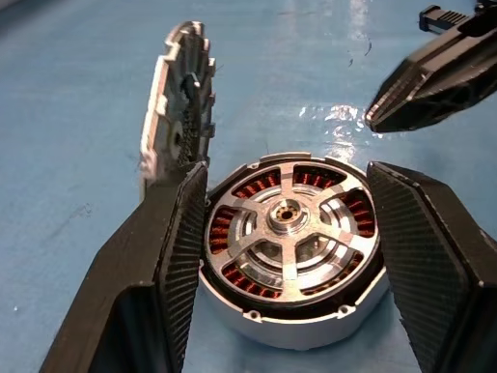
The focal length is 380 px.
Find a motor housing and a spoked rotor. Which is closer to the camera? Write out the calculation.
Motor housing: at (285, 315), depth ≈ 14.8 cm
Spoked rotor: at (287, 223), depth ≈ 17.9 cm
Comparison: 14.8 < 17.9
Answer: motor housing
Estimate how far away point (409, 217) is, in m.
0.08
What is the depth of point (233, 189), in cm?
19.8
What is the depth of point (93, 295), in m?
0.06
